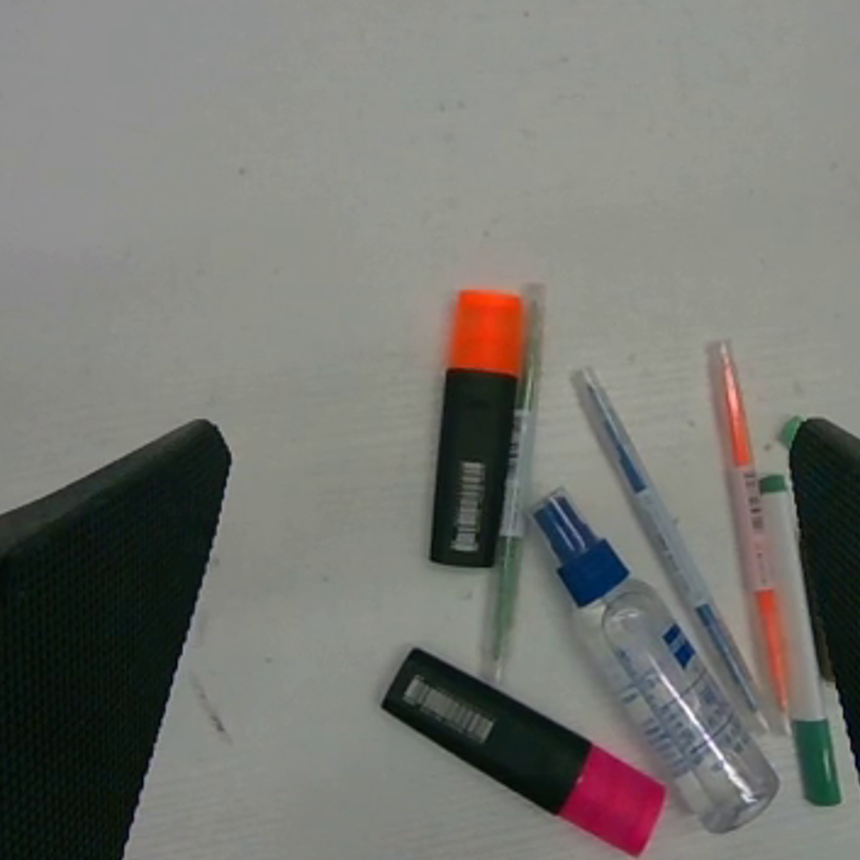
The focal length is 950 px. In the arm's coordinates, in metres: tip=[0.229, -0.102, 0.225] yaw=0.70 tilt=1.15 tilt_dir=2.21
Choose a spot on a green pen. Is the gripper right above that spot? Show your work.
Green pen: at (510, 549)
Where the gripper would land: (438, 572)
Gap right in the picture ~ 0.026 m
Gap up in the picture ~ 0.009 m
Picture right, in the arm's axes = (cos(yaw), sin(yaw)) = (cos(0.70), sin(0.70)) = (0.765, 0.644)
Picture up, in the arm's axes = (-sin(yaw), cos(yaw)) = (-0.644, 0.765)
Move = gap right * picture right + gap up * picture up = 0.026 * (0.765, 0.644) + 0.009 * (-0.644, 0.765) = (0.014, 0.024) m
Goal = tip + move = (0.229, -0.102) + (0.014, 0.024) = (0.243, -0.078) m
Distance to move = sqrt(0.014**2 + 0.024**2) = 0.028 m
Lined up (within 0.02 m)? 0.028 >= 0.02, so no
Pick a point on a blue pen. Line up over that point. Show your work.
Blue pen: at (661, 529)
Where the gripper would land: (438, 572)
Gap right in the picture ~ 0.083 m
Gap up in the picture ~ 0.016 m
Picture right, in the arm's axes = (cos(yaw), sin(yaw)) = (cos(0.70), sin(0.70)) = (0.765, 0.644)
Picture up, in the arm's axes = (-sin(yaw), cos(yaw)) = (-0.644, 0.765)
Move = gap right * picture right + gap up * picture up = 0.083 * (0.765, 0.644) + 0.016 * (-0.644, 0.765) = (0.053, 0.066) m
Goal = tip + move = (0.229, -0.102) + (0.053, 0.066) = (0.282, -0.036) m
Distance to move = sqrt(0.053**2 + 0.066**2) = 0.085 m
Lined up before the move (within 0.02 m)? 0.085 >= 0.02, so no
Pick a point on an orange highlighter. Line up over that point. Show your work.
Orange highlighter: at (724, 378)
Where the gripper would land: (438, 572)
Gap right in the picture ~ 0.112 m
Gap up in the picture ~ 0.077 m
Picture right, in the arm's axes = (cos(yaw), sin(yaw)) = (cos(0.70), sin(0.70)) = (0.765, 0.644)
Picture up, in the arm's axes = (-sin(yaw), cos(yaw)) = (-0.644, 0.765)
Move = gap right * picture right + gap up * picture up = 0.112 * (0.765, 0.644) + 0.077 * (-0.644, 0.765) = (0.036, 0.131) m
Goal = tip + move = (0.229, -0.102) + (0.036, 0.131) = (0.265, 0.029) m
Distance to move = sqrt(0.036**2 + 0.131**2) = 0.136 m
Lined up before the move (within 0.02 m)? 0.136 >= 0.02, so no
